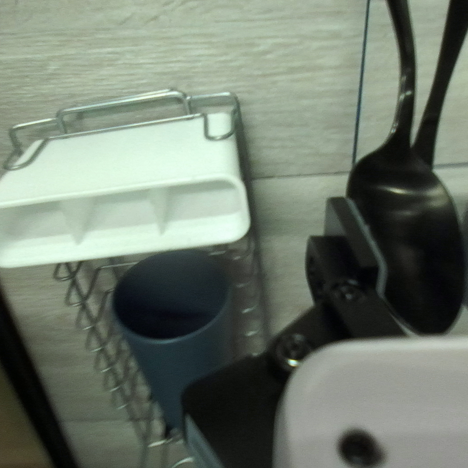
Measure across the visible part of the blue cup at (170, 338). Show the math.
True size ≈ 7.5 cm
Opposite edges: (135, 356), (230, 310)
Size in the image = √((230 − 135)² + (356 − 310)²) = 106 px
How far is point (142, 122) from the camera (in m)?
0.332
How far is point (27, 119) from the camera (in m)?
0.333
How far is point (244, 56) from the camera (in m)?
0.306
